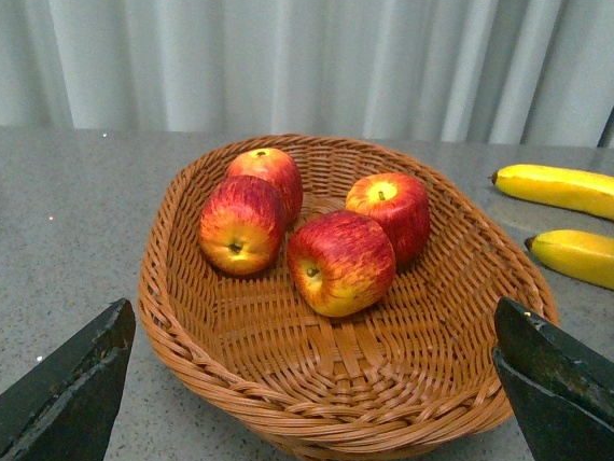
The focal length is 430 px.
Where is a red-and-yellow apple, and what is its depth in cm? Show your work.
Position in the image: (243, 217)
Edge pixels: (230, 273), (254, 177)
Apparent span = sqrt((254 - 230)^2 + (273 - 177)^2) = 99 px
Real span: about 7.4 cm
Depth = focal length * real span / apparent span = 430 * 7.4 / 99 = 32.1 cm
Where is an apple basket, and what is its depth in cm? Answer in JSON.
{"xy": [371, 387], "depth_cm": 24.4}
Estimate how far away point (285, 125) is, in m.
0.652
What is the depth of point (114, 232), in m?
0.403
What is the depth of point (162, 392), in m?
0.250
